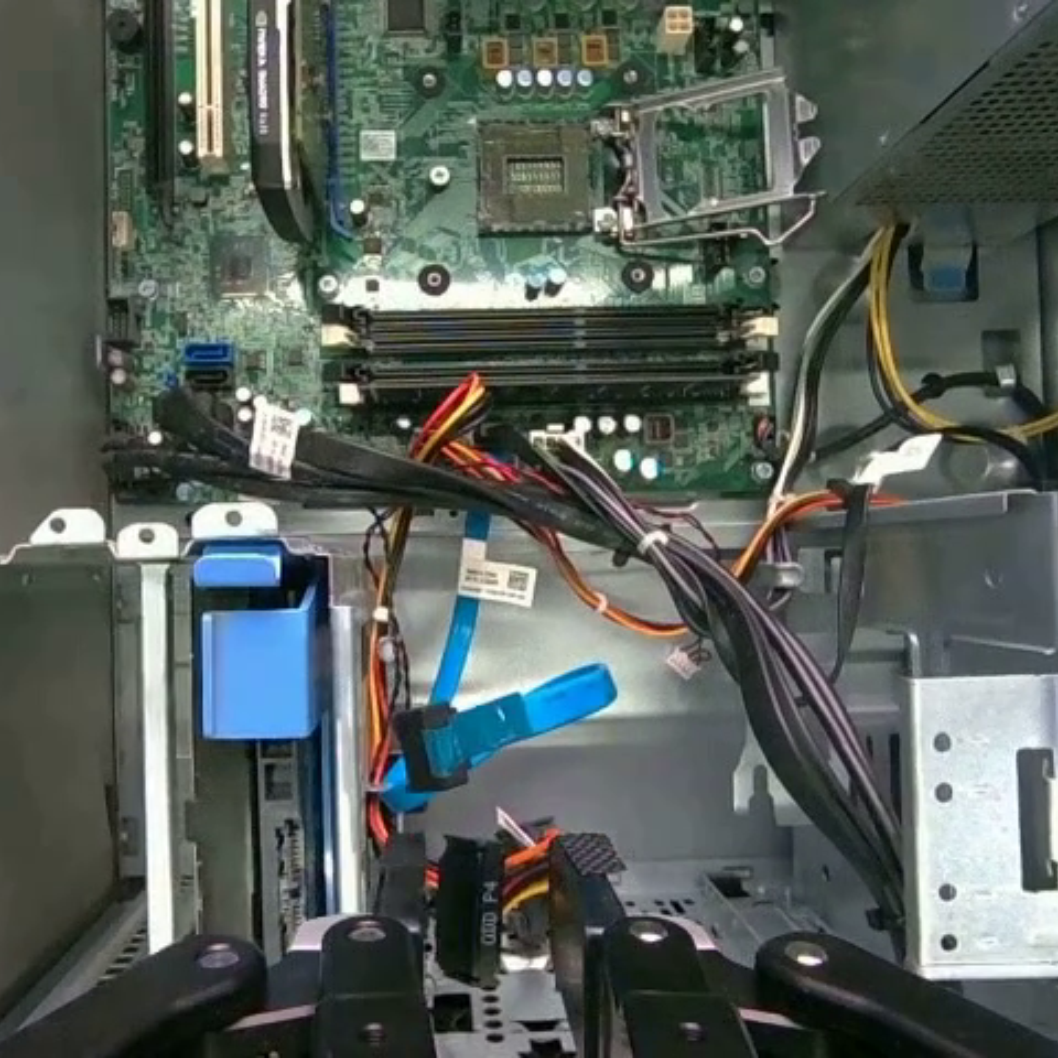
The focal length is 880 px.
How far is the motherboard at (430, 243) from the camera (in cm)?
32.4
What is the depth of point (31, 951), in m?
0.242
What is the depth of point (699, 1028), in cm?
9.0
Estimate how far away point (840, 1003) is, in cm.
10.0
